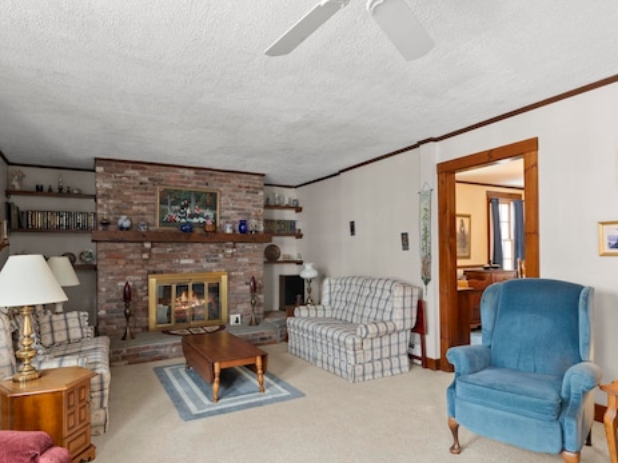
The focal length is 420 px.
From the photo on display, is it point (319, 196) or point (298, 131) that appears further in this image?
point (319, 196)

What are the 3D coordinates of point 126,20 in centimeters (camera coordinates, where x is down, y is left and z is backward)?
(-111, 96, -227)

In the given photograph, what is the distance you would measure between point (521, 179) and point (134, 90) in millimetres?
6163

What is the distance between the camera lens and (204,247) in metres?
6.20

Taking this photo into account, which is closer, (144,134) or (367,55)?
(367,55)

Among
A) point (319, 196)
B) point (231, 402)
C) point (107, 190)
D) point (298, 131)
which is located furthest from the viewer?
point (319, 196)

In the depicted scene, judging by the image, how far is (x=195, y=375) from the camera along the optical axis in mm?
4402

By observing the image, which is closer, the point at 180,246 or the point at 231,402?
the point at 231,402

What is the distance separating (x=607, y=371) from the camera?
3.12 metres

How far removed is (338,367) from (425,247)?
5.34 feet

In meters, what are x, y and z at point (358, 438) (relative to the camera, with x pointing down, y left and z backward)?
(1.46, -0.35, -2.92)

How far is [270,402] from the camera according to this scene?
361 centimetres

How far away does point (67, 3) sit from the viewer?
83.3 inches

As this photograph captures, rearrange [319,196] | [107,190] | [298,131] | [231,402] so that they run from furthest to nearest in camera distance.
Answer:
[319,196] → [107,190] → [298,131] → [231,402]

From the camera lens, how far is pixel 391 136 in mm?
4589

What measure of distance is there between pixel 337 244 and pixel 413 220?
174cm

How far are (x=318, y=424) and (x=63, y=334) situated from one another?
8.70ft

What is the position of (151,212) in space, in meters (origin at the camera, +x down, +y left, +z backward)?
(-0.25, 2.17, -5.82)

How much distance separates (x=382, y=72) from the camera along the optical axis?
9.67 feet

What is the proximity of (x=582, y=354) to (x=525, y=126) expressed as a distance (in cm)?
206

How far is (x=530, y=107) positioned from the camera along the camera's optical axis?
145 inches

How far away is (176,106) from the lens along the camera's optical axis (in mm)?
3592

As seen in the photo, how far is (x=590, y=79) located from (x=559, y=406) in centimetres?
236
